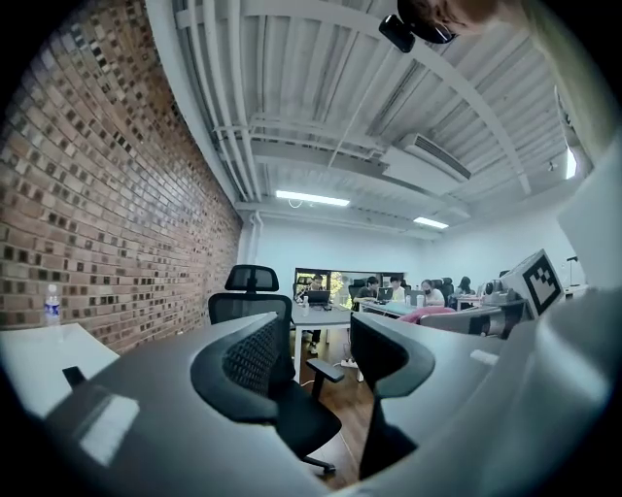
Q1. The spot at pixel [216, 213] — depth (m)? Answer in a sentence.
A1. Looking through the camera, the spot at pixel [216, 213] is about 1.90 m away.

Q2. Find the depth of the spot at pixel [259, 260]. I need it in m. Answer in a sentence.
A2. Measured from the camera, the spot at pixel [259, 260] is 3.13 m away.

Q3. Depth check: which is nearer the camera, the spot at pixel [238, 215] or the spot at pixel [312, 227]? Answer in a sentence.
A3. Of the spot at pixel [312, 227] and the spot at pixel [238, 215], the one nearer the lens is the spot at pixel [238, 215].

